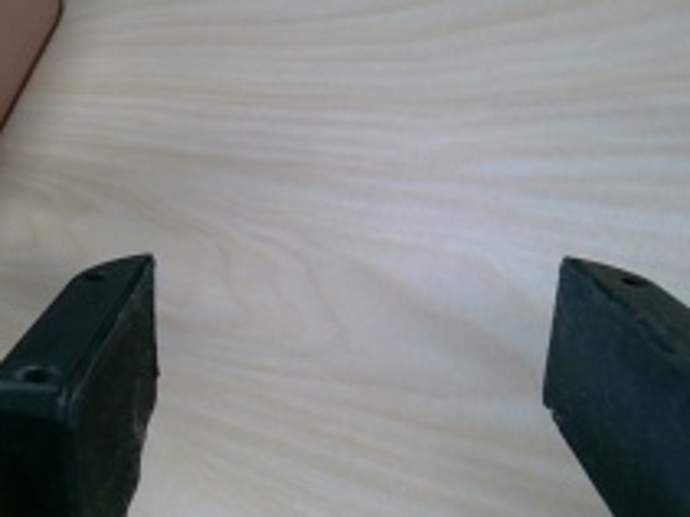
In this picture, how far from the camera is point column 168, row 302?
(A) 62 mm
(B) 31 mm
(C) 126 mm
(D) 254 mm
D
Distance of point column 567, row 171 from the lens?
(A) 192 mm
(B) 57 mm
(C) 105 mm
A
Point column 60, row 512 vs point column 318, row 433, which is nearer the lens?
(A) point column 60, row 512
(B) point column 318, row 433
A
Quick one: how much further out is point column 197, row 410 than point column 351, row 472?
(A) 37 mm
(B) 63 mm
A
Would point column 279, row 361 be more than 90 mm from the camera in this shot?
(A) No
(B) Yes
B
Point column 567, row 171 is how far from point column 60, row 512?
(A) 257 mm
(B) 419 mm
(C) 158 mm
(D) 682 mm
C
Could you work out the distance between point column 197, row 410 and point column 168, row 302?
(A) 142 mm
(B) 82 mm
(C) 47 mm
C
